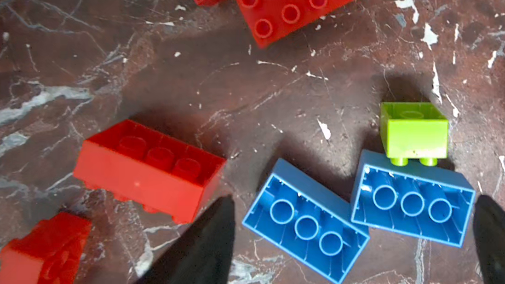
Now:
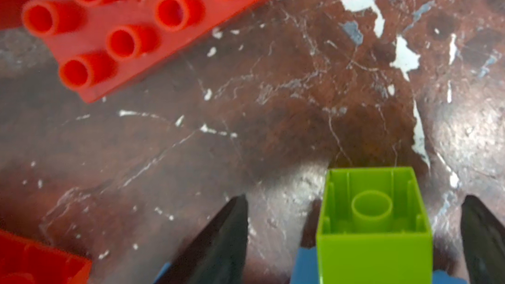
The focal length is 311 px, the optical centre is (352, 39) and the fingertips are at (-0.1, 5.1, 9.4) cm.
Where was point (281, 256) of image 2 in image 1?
[347, 159]
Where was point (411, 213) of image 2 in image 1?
[434, 116]
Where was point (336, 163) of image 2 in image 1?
[386, 99]
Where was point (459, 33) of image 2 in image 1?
[460, 23]
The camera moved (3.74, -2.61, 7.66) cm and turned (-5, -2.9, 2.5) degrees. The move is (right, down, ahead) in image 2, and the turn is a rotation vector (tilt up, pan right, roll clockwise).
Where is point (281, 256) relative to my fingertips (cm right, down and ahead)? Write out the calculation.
Same point in image 1: (347, 159)
Lens distortion: small
Corrected for the turn = (347, 159) rotated by (5, 2.9, -2.5) degrees = (367, 129)
Parallax in y = 129 − 256 = -127 px
Pixels from centre = 129 − 39 = 90 px
Depth = (focal length × move down − pixels from centre × move ahead) / parallax = (311 × (-2.61) − 90 × 7.66) / (-127) = (-811.71 − 689.4) / (-127) = -1501.11 / (-127) = 11.8 cm
Right of the camera ≈ -2.7 cm
Down from the camera ≈ 7.7 cm
From the fingertips = (right, down, depth) − fingertips = (-2.7, 7.7, 11.8) − (-0.1, 5.1, 9.4) = (-2.6, 2.6, 2.4) cm
Would the fingertips close on that exact spot? no
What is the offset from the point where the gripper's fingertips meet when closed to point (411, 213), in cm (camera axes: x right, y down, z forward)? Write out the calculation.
Same point in image 1: (434, 116)
Lens distortion: small
Corrected for the turn = (434, 116) rotated by (5, 2.9, -2.5) degrees = (452, 85)
Parallax in y = 85 − 213 = -128 px
Pixels from centre = 85 − 39 = 46 px
Depth = (focal length × move down − pixels from centre × move ahead) / parallax = (311 × (-2.61) − 46 × 7.66) / (-128) = (-811.71 − 352.36) / (-128) = -1164.07 / (-128) = 9.1 cm
Right of the camera ≈ 1.7 cm
Down from the camera ≈ 4.8 cm
From the fingertips = (right, down, depth) − fingertips = (1.7, 4.8, 9.1) − (-0.1, 5.1, 9.4) = (1.8, -0.3, -0.3) cm
Would the fingertips close on that exact spot? yes
